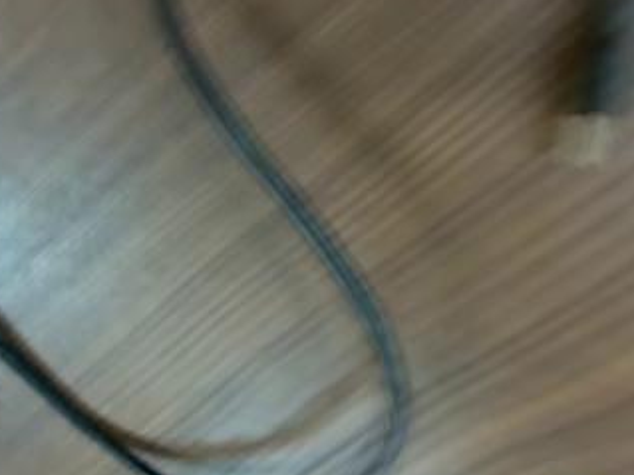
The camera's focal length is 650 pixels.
how far away is pixel <251, 307> from pixel <320, 414>
Answer in metres.
=> 0.045 metres
How far would I have to move to get from pixel <523, 126> to pixel <6, 46> in a straight line? Answer in metres.
=> 0.143 metres
Are the camera and pixel <6, 46> separated by more than 0.3 metres? Yes or no?
=> no
